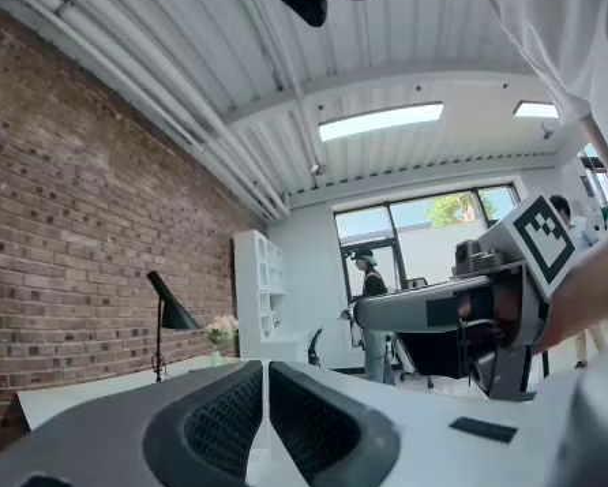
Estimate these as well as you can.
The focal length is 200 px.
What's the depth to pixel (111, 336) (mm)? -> Close to 699 millimetres.
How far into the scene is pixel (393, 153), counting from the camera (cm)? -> Close to 284.1 centimetres.
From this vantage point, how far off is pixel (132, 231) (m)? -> It's roughly 0.982 metres from the lens.
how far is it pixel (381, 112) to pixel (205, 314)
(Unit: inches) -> Roughly 89.6 inches in a straight line.
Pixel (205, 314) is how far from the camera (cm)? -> Estimated at 150.5 centimetres.
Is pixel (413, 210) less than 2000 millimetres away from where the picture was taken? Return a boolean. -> False
